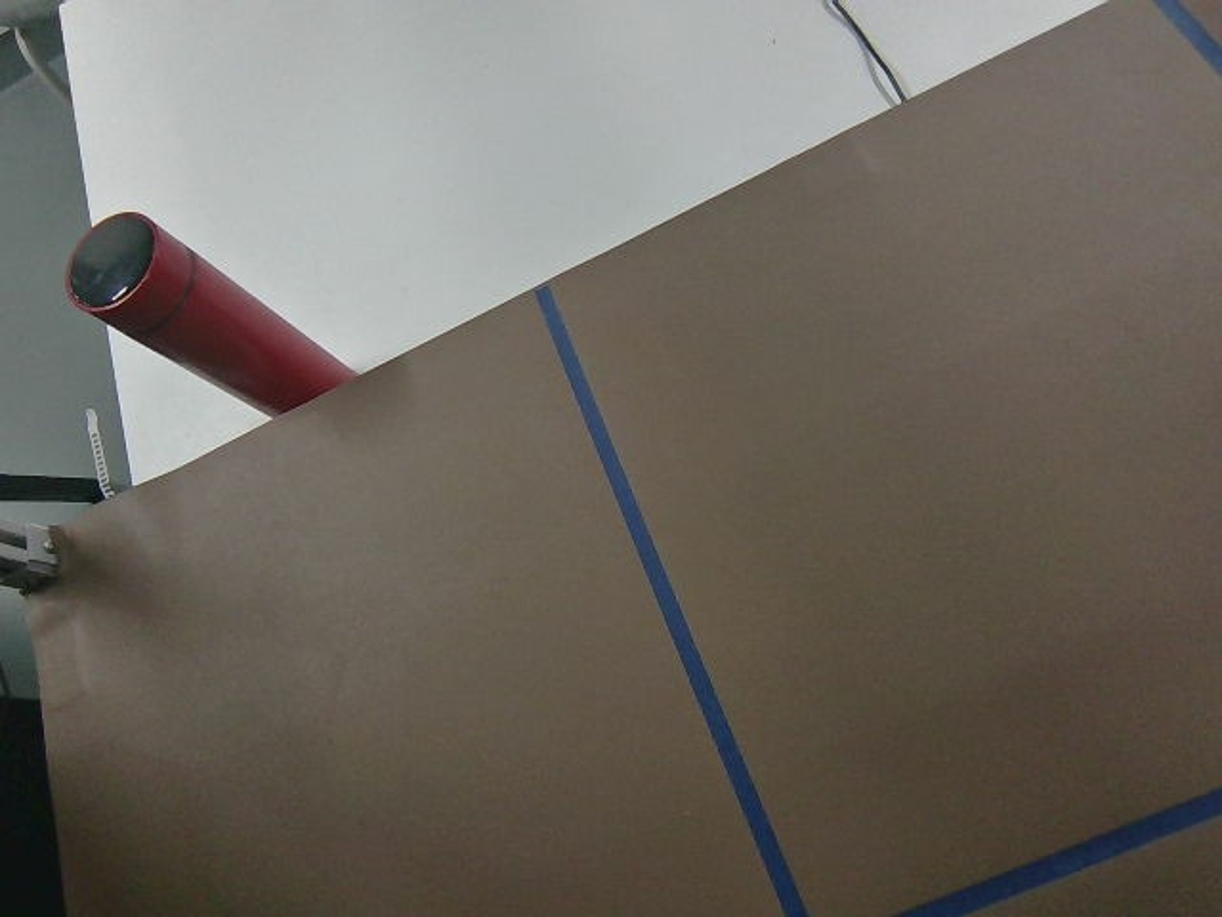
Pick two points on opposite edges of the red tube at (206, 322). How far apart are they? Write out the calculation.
Physical size ≈ 6.0 cm
Edge pixels: (178, 362), (235, 283)
Size in the image = √((235 − 178)² + (362 − 283)²) = 97 px
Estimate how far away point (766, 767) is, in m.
0.439
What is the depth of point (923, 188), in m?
0.513
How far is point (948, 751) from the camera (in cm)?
42.0
